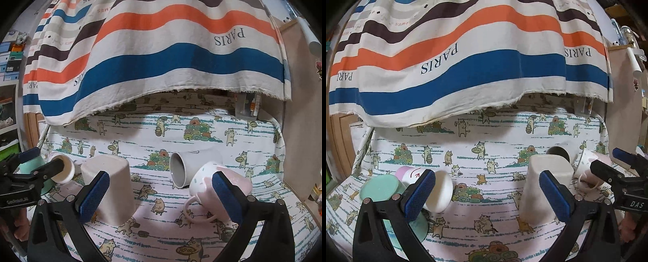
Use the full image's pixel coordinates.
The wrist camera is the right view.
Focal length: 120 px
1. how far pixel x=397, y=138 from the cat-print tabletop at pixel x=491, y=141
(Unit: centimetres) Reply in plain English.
The distance from pixel x=397, y=138 to the cat-print tabletop at pixel x=491, y=141 is 29.5 centimetres.
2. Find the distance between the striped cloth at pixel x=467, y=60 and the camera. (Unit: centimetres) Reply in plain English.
From where the picture was taken, the striped cloth at pixel x=467, y=60 is about 20.6 centimetres away.
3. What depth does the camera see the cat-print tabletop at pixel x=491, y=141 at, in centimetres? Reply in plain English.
The cat-print tabletop at pixel x=491, y=141 is at a depth of 34.7 centimetres.
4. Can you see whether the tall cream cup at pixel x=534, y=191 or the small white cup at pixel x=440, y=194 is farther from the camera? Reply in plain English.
Measured from the camera, the farther of the tall cream cup at pixel x=534, y=191 and the small white cup at pixel x=440, y=194 is the small white cup.
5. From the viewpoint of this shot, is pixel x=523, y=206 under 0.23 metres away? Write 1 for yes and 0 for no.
1
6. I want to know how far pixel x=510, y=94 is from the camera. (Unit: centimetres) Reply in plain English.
Pixel x=510, y=94 is at a depth of 23.0 centimetres.
